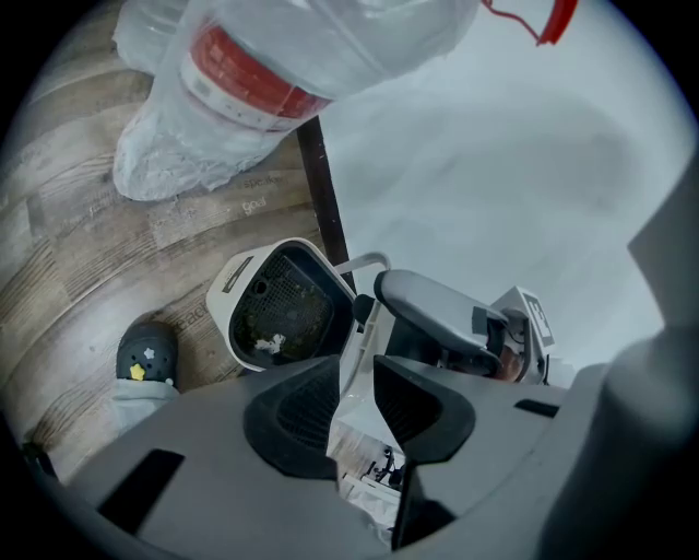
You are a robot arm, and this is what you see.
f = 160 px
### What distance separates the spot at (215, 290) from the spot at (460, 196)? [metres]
About 0.485 m

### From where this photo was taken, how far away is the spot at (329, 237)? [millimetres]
About 481 mm

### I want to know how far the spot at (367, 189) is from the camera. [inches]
About 14.5 in

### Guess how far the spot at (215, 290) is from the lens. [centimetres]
About 22.7 cm

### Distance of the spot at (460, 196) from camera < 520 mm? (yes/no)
Yes

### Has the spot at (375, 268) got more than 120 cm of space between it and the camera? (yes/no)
No

